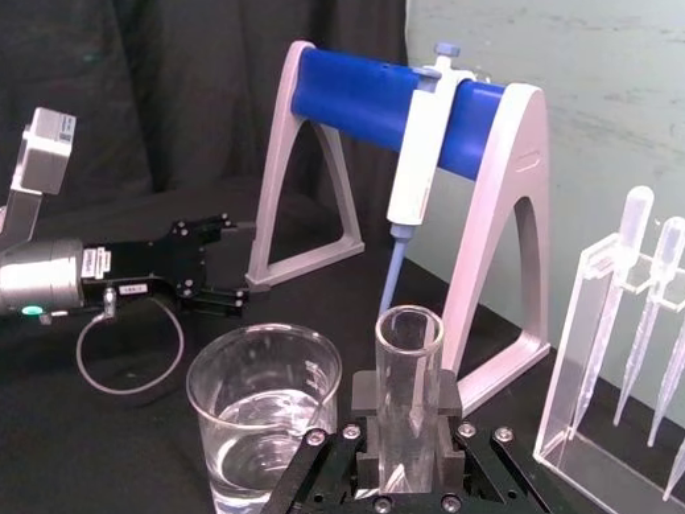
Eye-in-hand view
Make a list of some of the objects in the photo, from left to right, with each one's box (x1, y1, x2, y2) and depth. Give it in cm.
blue and white pipette stand: [247, 41, 549, 412]; 36.0 cm
clear glass beaker: [376, 305, 443, 493]; 12.6 cm
white and blue micropipette: [379, 42, 475, 313]; 38.3 cm
plastic transfer pipette: [573, 186, 655, 431]; 30.3 cm

